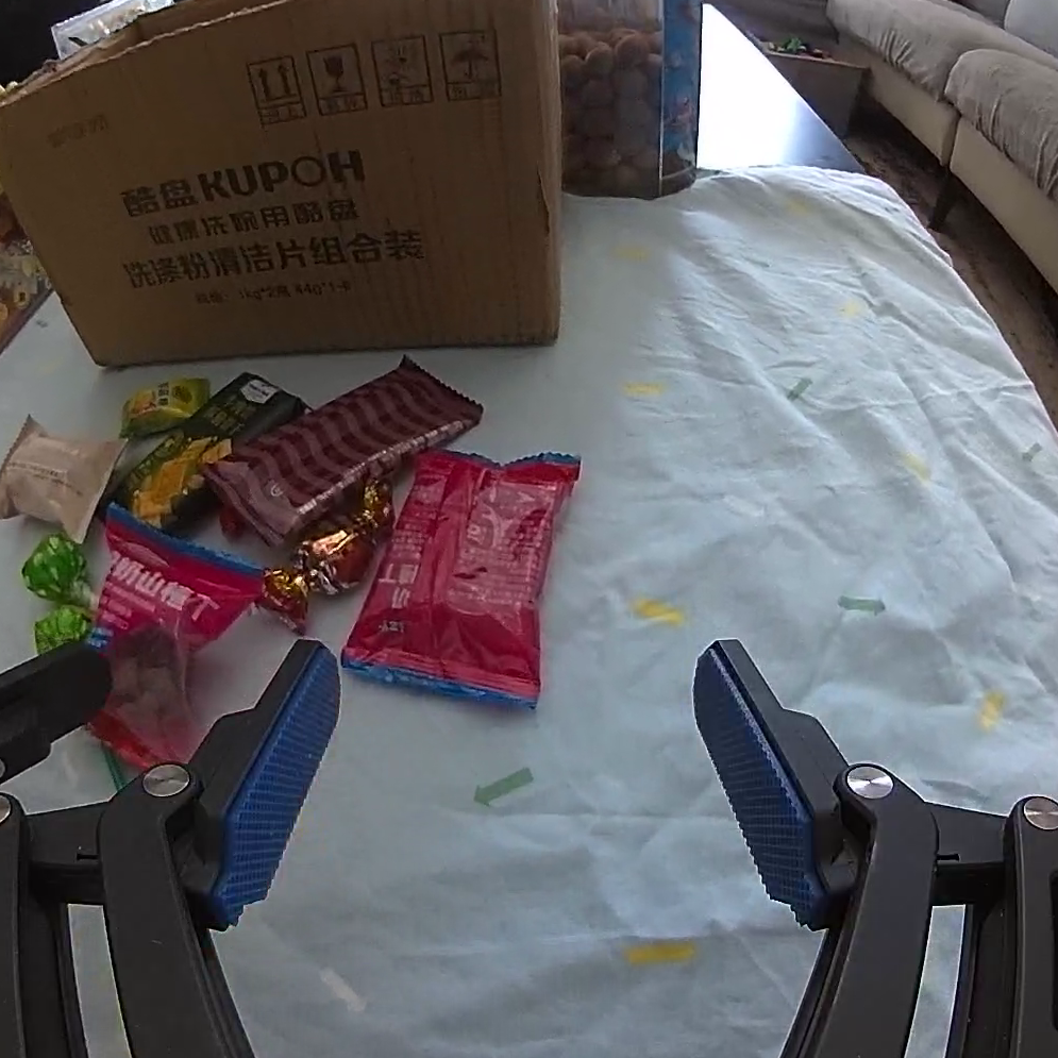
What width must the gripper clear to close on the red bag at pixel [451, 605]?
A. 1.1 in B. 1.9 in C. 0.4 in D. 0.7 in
B. 1.9 in
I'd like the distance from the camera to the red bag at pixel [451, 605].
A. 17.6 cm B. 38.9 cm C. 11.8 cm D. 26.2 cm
A. 17.6 cm
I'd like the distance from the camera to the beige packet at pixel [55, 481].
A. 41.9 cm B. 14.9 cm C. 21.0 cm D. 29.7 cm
C. 21.0 cm
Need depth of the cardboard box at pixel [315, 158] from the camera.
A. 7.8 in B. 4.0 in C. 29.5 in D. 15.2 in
A. 7.8 in
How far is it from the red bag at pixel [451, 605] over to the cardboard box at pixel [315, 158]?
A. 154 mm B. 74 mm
A. 154 mm
